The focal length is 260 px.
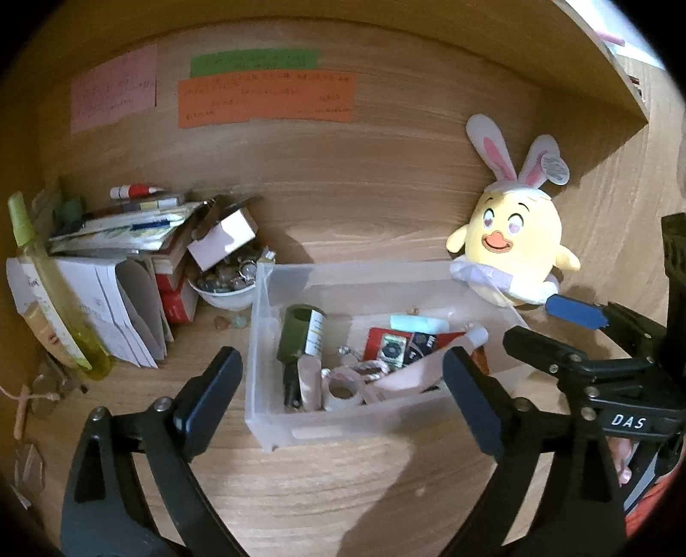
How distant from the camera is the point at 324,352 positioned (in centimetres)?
26.9

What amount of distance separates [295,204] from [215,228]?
0.117m

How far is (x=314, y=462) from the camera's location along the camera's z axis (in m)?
0.176

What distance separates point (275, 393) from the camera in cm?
20.5

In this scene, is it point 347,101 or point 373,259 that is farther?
point 373,259

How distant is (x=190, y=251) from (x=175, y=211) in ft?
0.170

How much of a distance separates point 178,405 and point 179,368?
8.19 inches

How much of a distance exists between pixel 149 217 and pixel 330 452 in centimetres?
26.7

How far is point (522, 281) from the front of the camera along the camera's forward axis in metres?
0.271

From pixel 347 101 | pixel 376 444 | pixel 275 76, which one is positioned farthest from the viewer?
pixel 347 101

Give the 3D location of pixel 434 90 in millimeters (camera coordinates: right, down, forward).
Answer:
(120, -245, 267)

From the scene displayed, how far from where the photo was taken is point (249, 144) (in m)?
0.269

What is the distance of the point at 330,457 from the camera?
7.13 inches

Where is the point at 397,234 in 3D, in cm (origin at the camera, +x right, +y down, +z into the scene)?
(8.4, -6.4, 39.2)

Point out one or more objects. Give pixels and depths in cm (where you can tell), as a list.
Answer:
- red packet (385,347): 25.8 cm
- mint-coloured tube (418,323): 29.3 cm
- clear plastic bin (275,432)
- small pale tube (308,381): 19.8 cm
- dark green bottle (295,333): 22.7 cm

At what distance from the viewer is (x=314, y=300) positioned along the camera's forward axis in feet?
0.964

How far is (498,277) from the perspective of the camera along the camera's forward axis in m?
0.285

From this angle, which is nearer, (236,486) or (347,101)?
(236,486)
